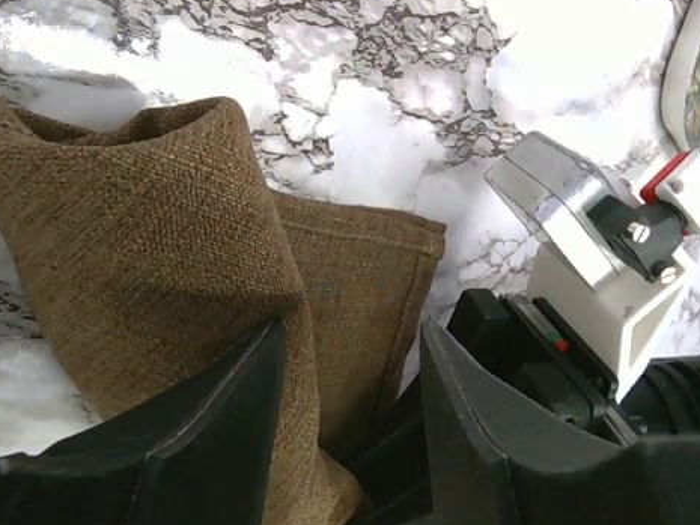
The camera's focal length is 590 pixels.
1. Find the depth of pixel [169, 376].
5.7 inches
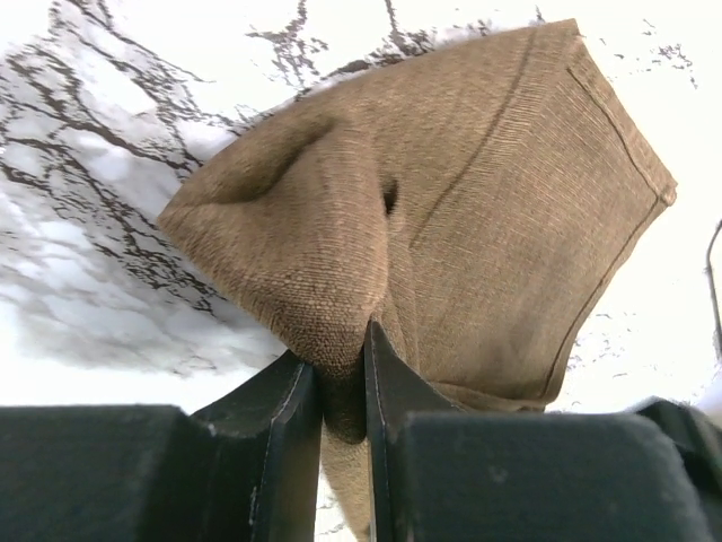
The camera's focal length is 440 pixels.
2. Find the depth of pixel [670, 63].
8.1 inches
